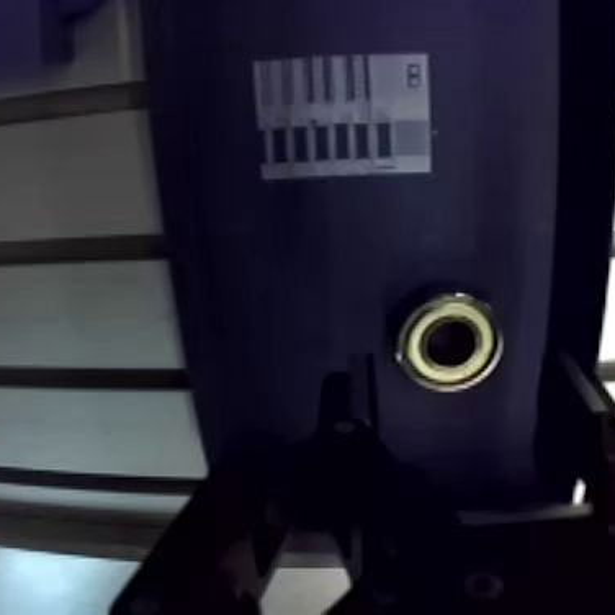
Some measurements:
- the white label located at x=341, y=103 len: 50 millimetres.
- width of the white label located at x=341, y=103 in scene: 36 millimetres.
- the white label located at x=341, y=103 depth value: 174 millimetres.
